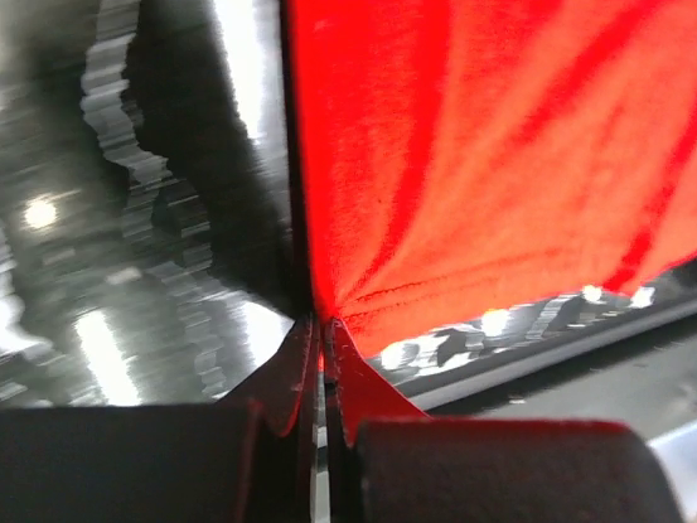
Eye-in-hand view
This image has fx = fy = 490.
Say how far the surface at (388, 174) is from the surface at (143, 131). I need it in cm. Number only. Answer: 6
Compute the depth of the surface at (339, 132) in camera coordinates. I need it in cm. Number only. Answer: 12
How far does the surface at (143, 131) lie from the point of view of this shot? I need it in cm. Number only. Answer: 10
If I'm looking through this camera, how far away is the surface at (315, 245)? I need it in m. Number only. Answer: 0.13
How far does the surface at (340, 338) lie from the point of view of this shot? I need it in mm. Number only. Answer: 122
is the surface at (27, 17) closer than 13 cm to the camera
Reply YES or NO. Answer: YES
